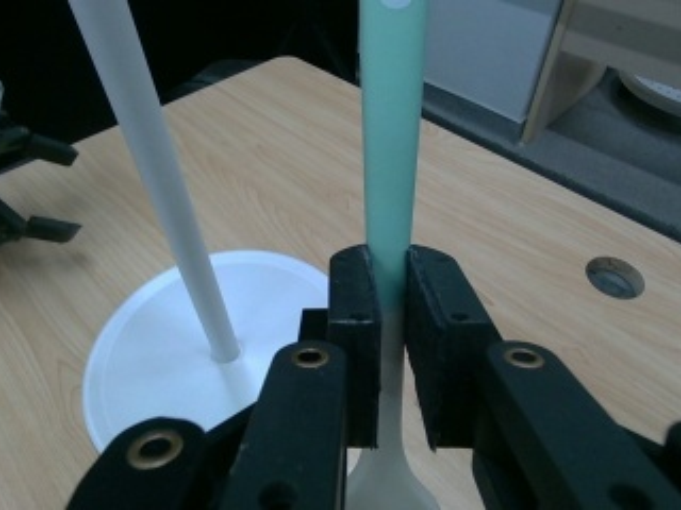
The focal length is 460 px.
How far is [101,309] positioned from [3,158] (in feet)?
0.53

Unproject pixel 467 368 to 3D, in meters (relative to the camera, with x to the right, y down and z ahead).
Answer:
(0.021, 0.019, 0.076)

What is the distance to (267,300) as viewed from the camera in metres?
0.38

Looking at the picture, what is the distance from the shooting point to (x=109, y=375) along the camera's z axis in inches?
13.34

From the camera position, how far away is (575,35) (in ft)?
4.24

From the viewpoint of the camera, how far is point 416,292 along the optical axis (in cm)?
9.1

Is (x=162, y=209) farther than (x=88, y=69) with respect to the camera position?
No

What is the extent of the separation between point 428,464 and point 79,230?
382 mm

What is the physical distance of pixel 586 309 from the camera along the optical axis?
38.5 centimetres

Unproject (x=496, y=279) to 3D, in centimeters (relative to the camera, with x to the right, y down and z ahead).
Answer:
(13.9, 2.2, 40.7)

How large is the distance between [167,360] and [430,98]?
63.91 inches

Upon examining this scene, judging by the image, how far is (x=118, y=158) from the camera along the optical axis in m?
0.53

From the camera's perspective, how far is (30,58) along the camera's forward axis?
1313mm

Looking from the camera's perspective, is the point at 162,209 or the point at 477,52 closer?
the point at 162,209

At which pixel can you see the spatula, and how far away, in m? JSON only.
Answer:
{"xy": [392, 137], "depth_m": 0.084}

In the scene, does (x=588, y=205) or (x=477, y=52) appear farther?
(x=477, y=52)

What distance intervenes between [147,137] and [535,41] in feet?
4.76

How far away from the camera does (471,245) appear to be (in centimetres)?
43.5
